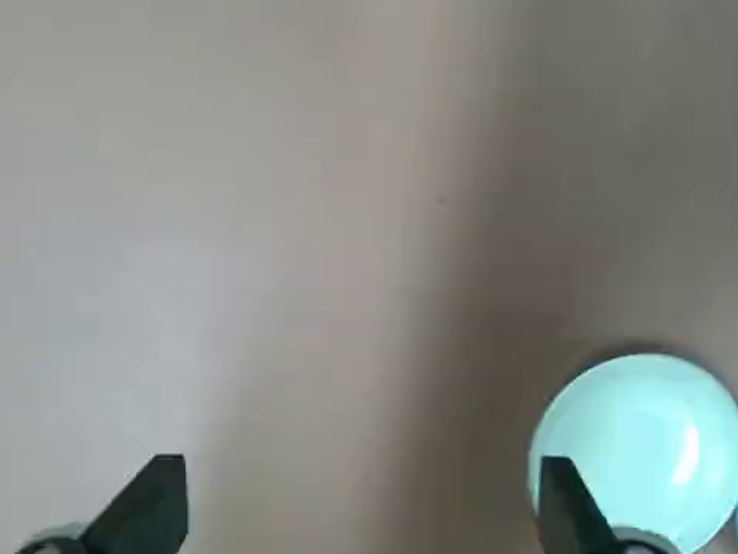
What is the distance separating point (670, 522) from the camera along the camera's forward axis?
508 millimetres

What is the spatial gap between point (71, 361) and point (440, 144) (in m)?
0.366

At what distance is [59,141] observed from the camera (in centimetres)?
50.5

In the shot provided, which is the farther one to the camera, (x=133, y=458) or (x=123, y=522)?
(x=133, y=458)

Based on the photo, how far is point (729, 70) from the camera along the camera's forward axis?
49.3 cm

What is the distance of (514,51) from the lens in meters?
0.492

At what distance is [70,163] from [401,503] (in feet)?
1.339

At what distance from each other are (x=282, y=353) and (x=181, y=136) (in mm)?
201

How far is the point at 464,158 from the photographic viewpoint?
50.5 cm

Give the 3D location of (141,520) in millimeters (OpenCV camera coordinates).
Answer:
(-44, 47, 119)

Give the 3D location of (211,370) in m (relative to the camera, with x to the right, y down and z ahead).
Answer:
(-0.136, 0.081, 0.527)

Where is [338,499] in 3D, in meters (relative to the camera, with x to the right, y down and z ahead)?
(-0.027, 0.198, 0.538)

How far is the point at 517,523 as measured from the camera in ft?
1.773

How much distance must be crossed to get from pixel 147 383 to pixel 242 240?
0.490ft

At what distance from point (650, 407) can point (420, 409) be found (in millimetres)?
196

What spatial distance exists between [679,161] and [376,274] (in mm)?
280

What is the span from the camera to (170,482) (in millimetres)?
134

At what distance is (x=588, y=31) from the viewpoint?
1.605 ft

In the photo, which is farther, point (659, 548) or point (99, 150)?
point (99, 150)

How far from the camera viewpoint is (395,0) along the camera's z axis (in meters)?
0.487
